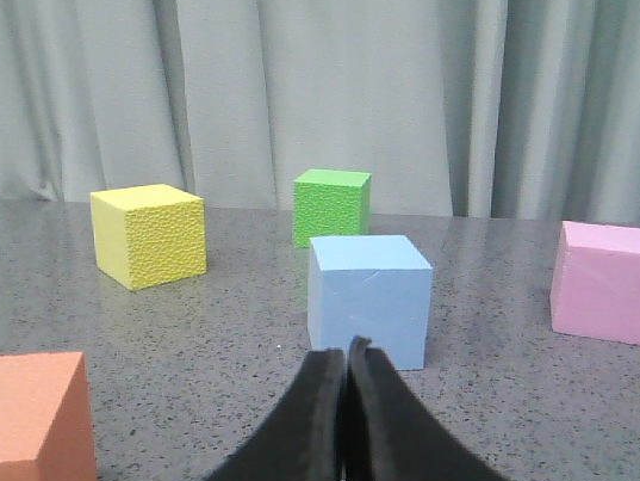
Determine whether the yellow cube at (148, 227) is wider than 160 mm. Reply YES or NO.
NO.
Which has the larger distance to the camera, the yellow cube at (148, 227) or the blue block at (368, 281)?
The yellow cube.
